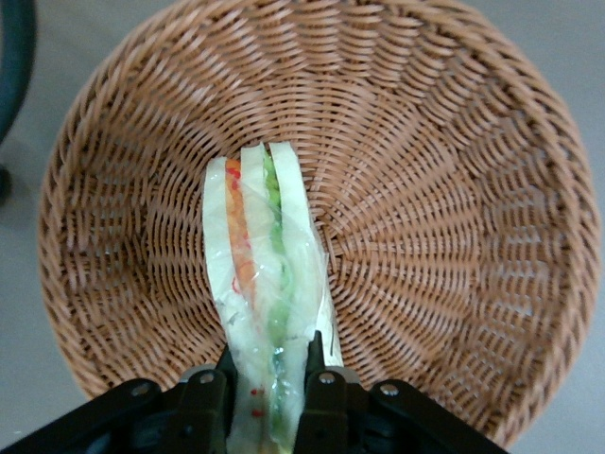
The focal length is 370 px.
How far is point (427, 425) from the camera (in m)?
0.094
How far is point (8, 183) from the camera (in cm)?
25.0
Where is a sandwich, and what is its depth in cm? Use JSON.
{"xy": [263, 255], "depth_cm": 15.0}
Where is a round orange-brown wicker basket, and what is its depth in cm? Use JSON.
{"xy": [454, 189], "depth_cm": 21.9}
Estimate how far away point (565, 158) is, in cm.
17.4
